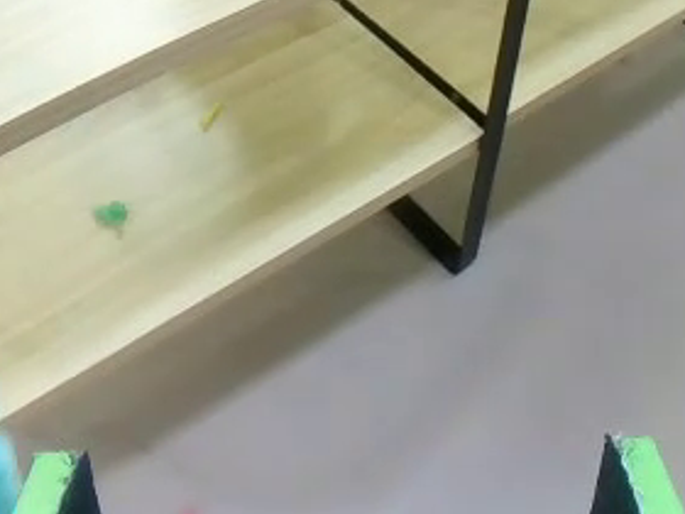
Relative to the camera, the spot at pixel (x=615, y=197) sits at a depth of 72.8 centimetres.
The spot at pixel (x=625, y=155) is at a depth of 75.6 centimetres.
The camera is separated from the spot at pixel (x=507, y=451) by 60.2 centimetres.
The spot at pixel (x=91, y=175) is at a depth of 53.0 centimetres.
As for the spot at pixel (x=456, y=493) and the spot at pixel (x=116, y=241), the farther away is the spot at pixel (x=456, y=493).
The estimated distance from the spot at pixel (x=50, y=424) to the spot at pixel (x=615, y=197) is 48.8 centimetres.
